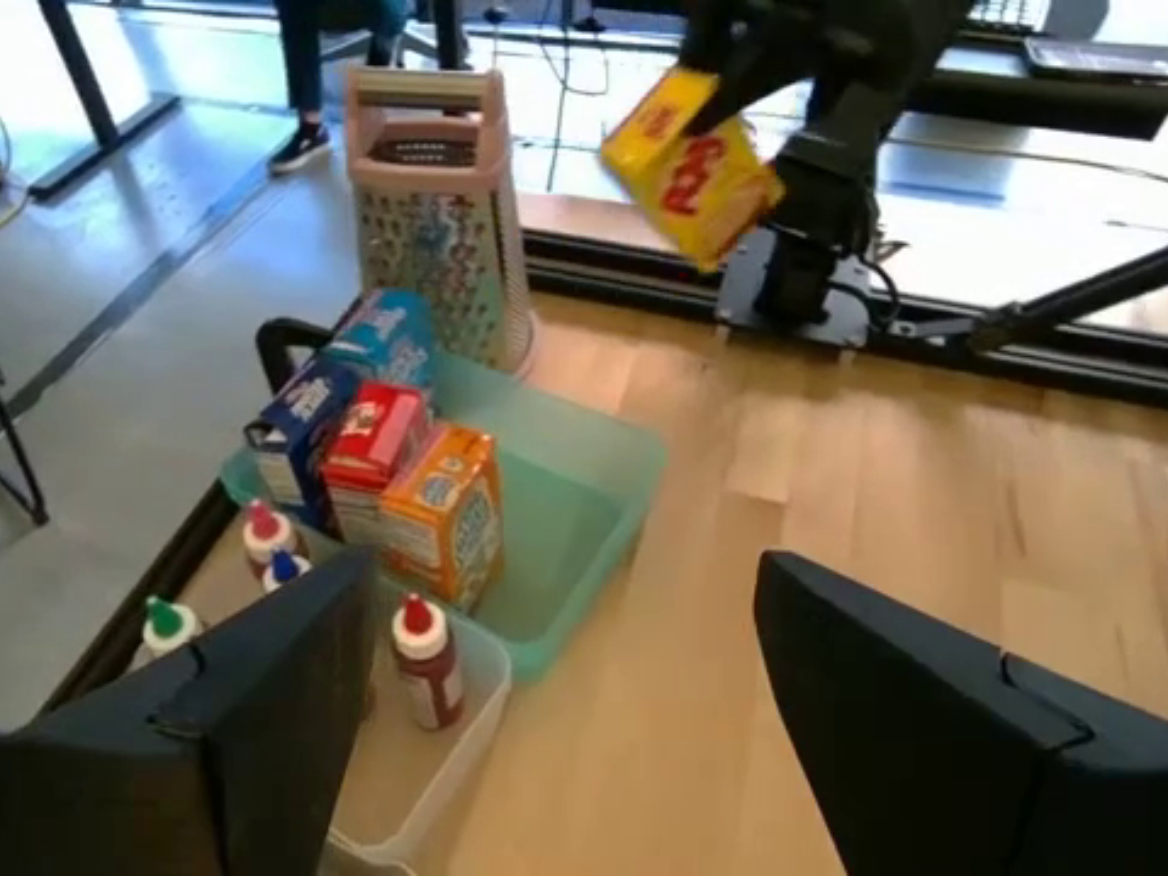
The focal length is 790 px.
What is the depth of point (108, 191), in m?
2.67
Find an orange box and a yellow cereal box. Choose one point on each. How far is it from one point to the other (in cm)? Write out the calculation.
Orange box: at (444, 497), depth ≈ 43.1 cm
Yellow cereal box: at (697, 181), depth ≈ 49.3 cm
Offset in the image plane ≈ 24.8 cm
Depth offset = 49.3 - 43.1 = 6.2 cm
Distance = √(offset in the image plane² + depth offset²) = √(24.8² + 6.2²) = 25.6 cm
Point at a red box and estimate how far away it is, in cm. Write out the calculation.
Position in the image: (383, 429)
Opposite edges: (341, 529), (400, 387)
Apparent span = √((400 - 341)² + (529 - 387)²) = 154 px
True span ≈ 9.3 cm
Depth = focal length · true span / apparent span = 790 · 9.3 / 154 = 47.7 cm
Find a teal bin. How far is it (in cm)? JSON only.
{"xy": [585, 461], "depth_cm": 59.8}
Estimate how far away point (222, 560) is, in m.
0.55
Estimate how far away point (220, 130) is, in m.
2.98
